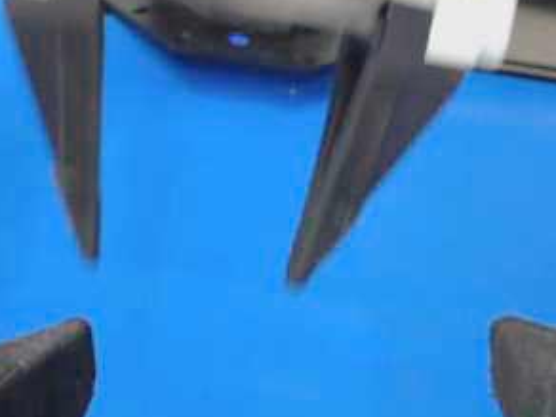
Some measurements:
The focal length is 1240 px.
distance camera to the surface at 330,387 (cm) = 53.8
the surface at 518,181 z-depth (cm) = 69.4
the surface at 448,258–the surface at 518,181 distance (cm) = 9.1
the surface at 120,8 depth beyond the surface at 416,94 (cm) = 47.6
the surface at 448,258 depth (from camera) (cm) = 62.8
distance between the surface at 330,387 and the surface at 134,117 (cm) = 22.0
